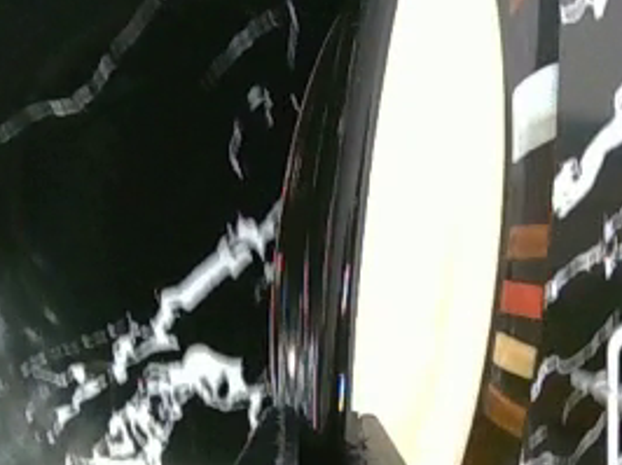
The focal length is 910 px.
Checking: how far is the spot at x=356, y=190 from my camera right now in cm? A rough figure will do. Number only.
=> 12
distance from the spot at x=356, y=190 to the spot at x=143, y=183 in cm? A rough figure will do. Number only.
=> 13
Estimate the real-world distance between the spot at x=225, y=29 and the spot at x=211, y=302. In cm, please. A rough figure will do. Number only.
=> 7
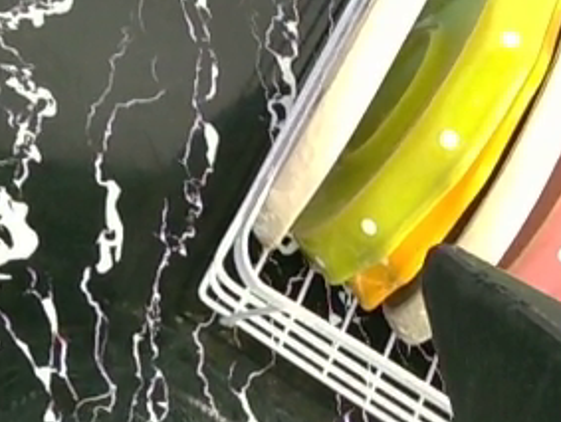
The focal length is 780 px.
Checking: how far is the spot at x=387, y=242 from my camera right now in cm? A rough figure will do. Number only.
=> 33
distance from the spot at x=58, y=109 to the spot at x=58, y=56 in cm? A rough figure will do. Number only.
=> 3
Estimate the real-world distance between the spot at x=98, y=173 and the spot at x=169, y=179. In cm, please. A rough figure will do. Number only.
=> 4
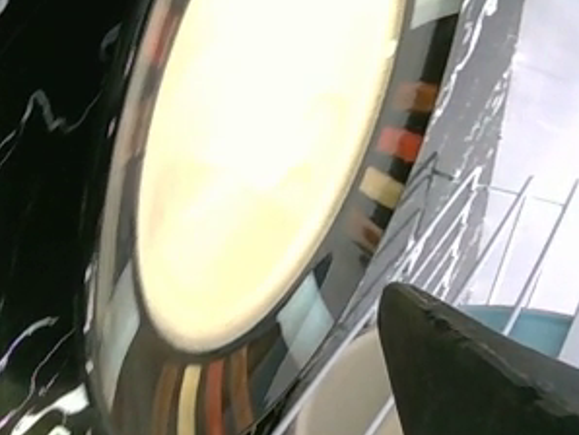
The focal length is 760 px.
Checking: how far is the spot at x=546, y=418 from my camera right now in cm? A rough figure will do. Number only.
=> 9
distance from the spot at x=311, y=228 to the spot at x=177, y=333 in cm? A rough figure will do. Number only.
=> 9
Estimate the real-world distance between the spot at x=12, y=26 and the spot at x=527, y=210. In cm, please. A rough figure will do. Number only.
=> 69
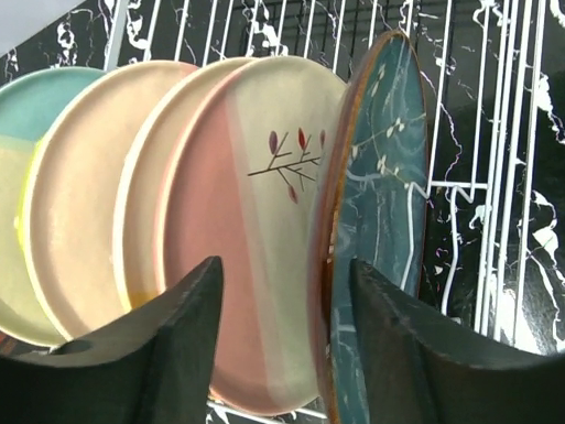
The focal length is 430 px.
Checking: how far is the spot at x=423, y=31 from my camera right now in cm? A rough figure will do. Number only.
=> 36
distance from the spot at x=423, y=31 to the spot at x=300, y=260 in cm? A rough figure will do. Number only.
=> 24
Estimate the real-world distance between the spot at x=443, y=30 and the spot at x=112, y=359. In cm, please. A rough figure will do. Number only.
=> 38
